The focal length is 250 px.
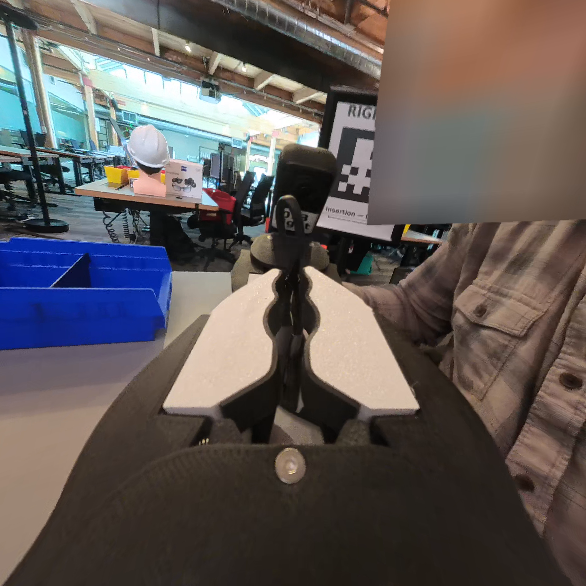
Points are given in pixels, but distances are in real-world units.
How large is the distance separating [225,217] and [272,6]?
103.82 inches

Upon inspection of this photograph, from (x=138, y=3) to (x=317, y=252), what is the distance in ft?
14.918

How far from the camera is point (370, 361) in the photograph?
0.075 m

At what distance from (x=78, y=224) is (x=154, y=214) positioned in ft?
8.848

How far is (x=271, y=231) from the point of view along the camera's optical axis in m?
0.248

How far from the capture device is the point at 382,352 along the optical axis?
7.8cm

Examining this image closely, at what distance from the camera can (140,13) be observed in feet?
9.496

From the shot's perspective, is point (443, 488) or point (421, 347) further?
point (421, 347)

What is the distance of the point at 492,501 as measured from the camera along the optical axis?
4.8cm

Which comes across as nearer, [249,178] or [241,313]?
[241,313]

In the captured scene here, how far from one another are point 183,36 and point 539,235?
4574mm

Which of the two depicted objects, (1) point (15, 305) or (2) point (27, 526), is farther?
(1) point (15, 305)

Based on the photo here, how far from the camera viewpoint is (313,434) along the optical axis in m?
0.315

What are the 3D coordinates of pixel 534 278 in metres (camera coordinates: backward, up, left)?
(-0.244, 0.014, -0.233)

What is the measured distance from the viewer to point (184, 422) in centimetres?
6.0

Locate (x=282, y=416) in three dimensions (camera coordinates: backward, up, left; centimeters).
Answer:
(-33.0, -16.1, 1.5)

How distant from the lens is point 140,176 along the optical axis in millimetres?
1510

